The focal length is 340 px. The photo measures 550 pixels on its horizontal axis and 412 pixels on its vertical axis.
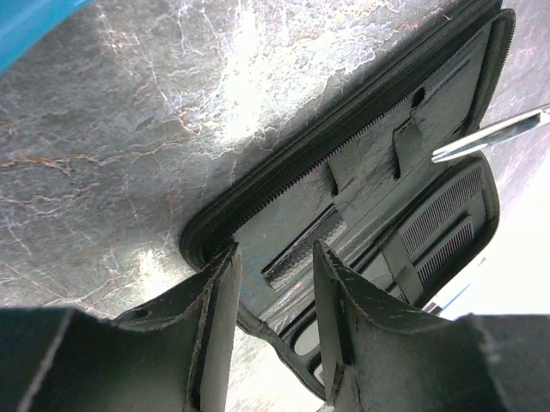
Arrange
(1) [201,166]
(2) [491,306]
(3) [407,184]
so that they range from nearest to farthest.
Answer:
(1) [201,166] → (3) [407,184] → (2) [491,306]

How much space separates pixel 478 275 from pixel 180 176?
874 millimetres

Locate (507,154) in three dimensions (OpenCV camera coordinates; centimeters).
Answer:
(27.3, -6.4, 39.9)

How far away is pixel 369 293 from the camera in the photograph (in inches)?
3.46

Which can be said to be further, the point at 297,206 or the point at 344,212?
the point at 344,212

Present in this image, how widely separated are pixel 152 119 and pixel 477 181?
0.866ft

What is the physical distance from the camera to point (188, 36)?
0.317 ft

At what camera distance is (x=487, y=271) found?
2.574 ft

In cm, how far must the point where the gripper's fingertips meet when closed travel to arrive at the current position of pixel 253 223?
1.5

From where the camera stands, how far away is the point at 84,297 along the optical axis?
121 millimetres

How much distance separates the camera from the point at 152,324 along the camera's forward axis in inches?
2.47

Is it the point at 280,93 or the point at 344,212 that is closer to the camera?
the point at 280,93

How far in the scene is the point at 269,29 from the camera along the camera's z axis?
11.2cm

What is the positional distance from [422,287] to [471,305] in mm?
712

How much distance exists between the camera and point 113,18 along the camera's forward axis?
3.27 inches

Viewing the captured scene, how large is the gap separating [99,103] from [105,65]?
0.01m

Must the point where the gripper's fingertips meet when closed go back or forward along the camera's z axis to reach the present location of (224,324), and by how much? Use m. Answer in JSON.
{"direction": "back", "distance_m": 0.048}

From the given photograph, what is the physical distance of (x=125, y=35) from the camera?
86 mm

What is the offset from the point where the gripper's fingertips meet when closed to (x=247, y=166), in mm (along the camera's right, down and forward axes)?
(-12, -36, -10)

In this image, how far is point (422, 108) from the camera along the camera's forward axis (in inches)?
7.46

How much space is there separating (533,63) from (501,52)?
13.5 centimetres

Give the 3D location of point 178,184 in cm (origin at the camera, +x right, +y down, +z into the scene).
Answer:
(-3.7, -0.8, 12.1)

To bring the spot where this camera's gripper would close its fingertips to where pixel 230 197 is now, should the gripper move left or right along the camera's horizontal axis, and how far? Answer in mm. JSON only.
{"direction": "left", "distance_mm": 18}

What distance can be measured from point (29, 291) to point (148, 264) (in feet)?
0.13

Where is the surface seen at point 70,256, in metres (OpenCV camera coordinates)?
(-0.068, 0.016, 0.109)

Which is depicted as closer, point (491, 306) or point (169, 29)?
point (169, 29)

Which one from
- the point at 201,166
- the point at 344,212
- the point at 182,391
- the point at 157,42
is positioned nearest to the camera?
the point at 182,391
